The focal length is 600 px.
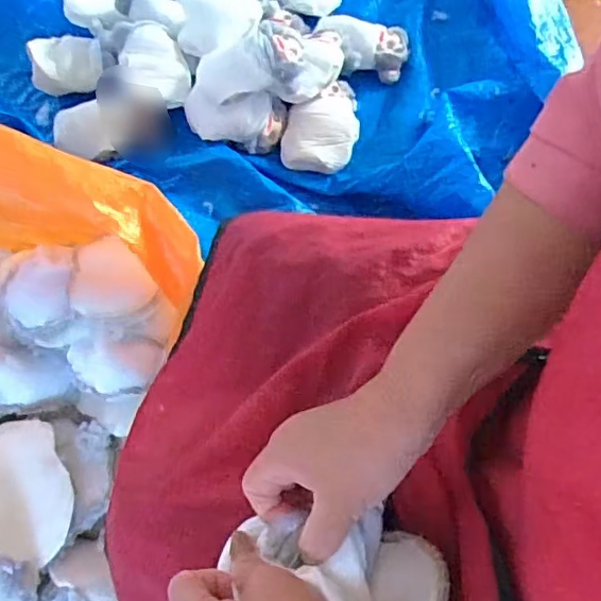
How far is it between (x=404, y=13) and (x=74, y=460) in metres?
0.98

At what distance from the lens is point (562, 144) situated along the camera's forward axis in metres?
0.31

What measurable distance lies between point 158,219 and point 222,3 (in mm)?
616

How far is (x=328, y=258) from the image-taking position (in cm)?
50.0

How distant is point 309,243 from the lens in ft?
1.68

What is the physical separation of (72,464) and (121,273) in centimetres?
22.0

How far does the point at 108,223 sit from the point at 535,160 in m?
0.42

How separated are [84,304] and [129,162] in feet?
1.33

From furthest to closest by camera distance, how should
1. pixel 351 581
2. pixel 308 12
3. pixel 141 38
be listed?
pixel 308 12 > pixel 141 38 > pixel 351 581

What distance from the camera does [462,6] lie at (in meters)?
1.12

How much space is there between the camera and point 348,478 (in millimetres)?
325

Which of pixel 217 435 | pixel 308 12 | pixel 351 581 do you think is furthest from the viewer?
pixel 308 12

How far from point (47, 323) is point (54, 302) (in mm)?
25

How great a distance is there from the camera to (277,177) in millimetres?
979

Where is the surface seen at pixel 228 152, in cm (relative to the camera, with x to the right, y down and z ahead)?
(-11.5, -23.8, 96.0)

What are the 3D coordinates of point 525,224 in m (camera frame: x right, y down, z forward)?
(0.120, -0.041, 0.319)

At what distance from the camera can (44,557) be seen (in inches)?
22.12

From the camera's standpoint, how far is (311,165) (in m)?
0.98

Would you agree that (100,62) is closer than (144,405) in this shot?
No

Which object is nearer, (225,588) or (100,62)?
(225,588)

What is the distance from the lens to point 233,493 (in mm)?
410

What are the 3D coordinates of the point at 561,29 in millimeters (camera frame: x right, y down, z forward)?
(458, -477, 1048)

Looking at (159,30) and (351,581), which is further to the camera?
(159,30)
